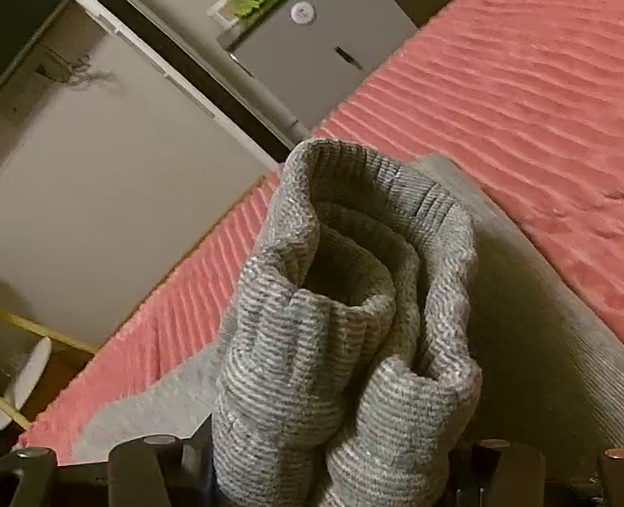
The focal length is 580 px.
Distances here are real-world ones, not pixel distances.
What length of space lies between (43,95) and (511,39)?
1.840m

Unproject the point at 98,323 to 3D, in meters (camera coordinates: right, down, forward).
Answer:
(-0.863, 0.275, 2.221)

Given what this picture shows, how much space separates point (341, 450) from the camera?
0.096m

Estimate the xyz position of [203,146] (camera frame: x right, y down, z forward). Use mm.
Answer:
(-389, -387, 2037)

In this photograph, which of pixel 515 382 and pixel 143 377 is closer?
pixel 515 382

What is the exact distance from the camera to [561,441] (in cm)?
18.8

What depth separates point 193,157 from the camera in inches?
80.56

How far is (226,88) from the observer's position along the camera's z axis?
170.7 centimetres

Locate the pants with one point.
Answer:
(349,328)

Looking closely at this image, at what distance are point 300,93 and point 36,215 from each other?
3.759ft

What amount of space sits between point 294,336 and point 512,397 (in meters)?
0.153

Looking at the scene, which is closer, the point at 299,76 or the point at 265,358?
the point at 265,358

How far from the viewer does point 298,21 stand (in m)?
1.472

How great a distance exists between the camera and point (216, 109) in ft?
5.602

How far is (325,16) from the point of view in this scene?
4.847ft

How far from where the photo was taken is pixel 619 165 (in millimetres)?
287
